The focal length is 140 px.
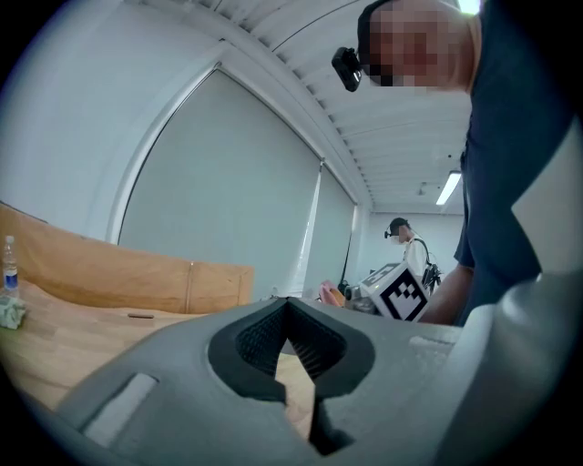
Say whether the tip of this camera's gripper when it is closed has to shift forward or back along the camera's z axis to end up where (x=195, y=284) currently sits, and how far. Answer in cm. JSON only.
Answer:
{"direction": "forward", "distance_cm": 51.5}

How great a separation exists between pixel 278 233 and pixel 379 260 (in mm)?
3097

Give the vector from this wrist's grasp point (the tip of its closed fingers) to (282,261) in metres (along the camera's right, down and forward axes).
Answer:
(-0.099, 0.295, 1.455)

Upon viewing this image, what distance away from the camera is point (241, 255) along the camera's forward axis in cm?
115.4

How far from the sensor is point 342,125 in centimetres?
169.6

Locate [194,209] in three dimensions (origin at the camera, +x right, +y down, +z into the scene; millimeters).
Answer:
(-673, -154, 841)

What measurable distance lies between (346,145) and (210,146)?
213.3 centimetres

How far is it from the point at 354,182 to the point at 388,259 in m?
2.182

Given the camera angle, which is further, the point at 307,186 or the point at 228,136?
the point at 307,186

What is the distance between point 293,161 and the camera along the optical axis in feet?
5.543

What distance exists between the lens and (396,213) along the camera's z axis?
3.312m

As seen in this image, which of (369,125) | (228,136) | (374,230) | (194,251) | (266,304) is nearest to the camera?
(266,304)

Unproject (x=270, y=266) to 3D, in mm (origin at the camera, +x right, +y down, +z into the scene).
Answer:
(-218, 366, 1413)

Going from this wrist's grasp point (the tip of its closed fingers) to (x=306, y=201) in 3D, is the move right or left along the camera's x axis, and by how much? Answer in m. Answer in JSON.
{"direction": "right", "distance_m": 0.216}

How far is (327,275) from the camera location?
2.421 meters

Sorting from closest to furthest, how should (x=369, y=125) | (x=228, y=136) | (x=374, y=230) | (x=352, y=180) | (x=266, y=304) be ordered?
(x=266, y=304)
(x=228, y=136)
(x=369, y=125)
(x=352, y=180)
(x=374, y=230)

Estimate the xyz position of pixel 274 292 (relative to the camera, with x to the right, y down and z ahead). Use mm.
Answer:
(-180, 687, 1460)

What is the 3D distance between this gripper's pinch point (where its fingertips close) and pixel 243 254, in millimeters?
1152

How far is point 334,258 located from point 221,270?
2.310 m

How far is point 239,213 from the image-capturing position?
1132mm

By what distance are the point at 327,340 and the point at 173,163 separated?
1147 millimetres

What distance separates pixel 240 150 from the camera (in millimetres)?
1105

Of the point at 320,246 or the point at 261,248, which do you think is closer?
the point at 261,248

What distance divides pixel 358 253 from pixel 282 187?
8.461 feet

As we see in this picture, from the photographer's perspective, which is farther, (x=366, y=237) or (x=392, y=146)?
(x=366, y=237)

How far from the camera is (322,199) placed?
7.274ft

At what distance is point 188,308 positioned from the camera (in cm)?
57.5
